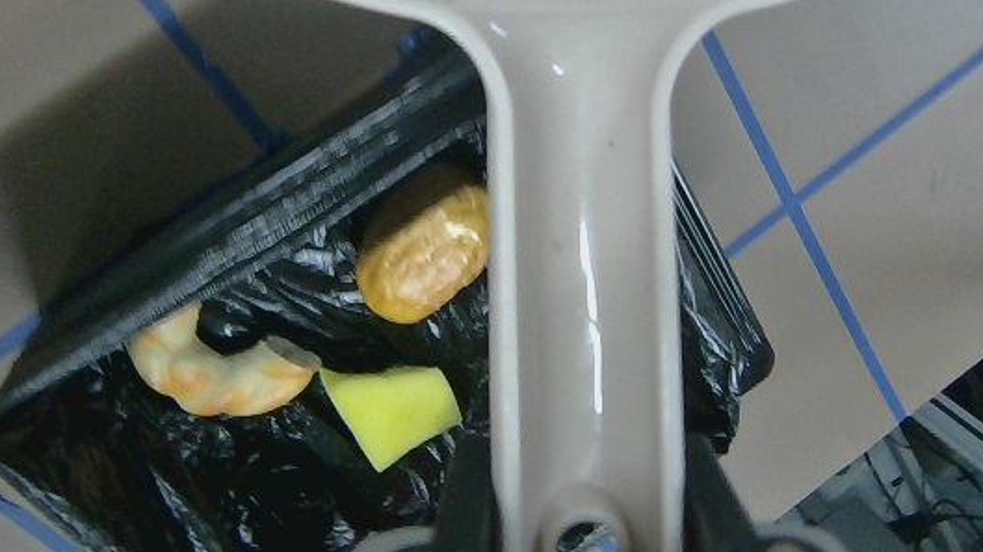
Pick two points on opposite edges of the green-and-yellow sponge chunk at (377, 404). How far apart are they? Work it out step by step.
Physical span: about 5.5 cm
Edges: (345, 424), (435, 368)
Apparent span = sqrt((435 - 345)^2 + (424 - 368)^2) = 106 px
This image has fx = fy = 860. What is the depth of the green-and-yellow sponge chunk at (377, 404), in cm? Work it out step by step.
Depth = focal length * physical span / apparent span = 860 * 5.5 / 106 = 44.6 cm
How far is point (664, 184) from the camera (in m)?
0.15
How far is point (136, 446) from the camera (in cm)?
44.0
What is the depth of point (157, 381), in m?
0.43
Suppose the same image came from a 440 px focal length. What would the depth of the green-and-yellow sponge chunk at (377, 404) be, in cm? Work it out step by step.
Depth = focal length * physical span / apparent span = 440 * 5.5 / 106 = 22.8 cm
